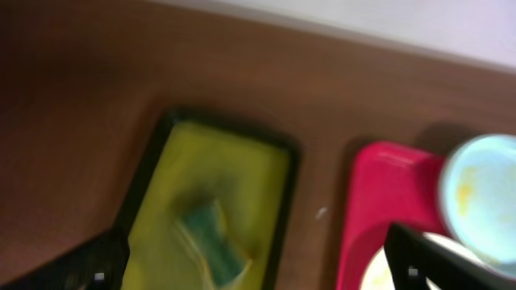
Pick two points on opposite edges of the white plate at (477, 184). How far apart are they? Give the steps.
Real size ≈ 16.2 cm
Edges: (477, 137), (477, 255)
Size in the image = 255 − 137 = 118 px
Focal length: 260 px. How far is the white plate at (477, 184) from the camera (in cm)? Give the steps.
Distance = focal length × real size ÷ size in the image = 260 × 16.2 ÷ 118 = 35.7 cm
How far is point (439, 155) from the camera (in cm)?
38.7
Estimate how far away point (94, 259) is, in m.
0.07
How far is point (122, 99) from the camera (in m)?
0.38
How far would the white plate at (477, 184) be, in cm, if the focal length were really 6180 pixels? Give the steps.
Distance = focal length × real size ÷ size in the image = 6180 × 16.2 ÷ 118 = 848.4 cm
